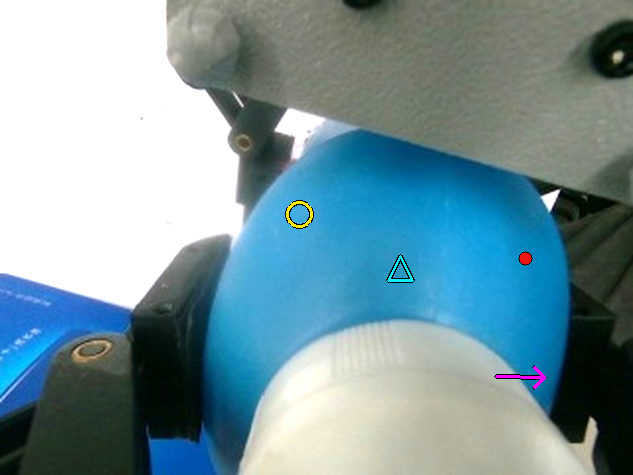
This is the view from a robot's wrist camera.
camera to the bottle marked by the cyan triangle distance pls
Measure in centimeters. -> I'd estimate 6.5 centimetres.
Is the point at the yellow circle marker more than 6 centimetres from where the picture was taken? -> Yes
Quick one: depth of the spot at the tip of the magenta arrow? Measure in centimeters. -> Roughly 7.0 centimetres.
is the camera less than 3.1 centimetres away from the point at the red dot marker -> No
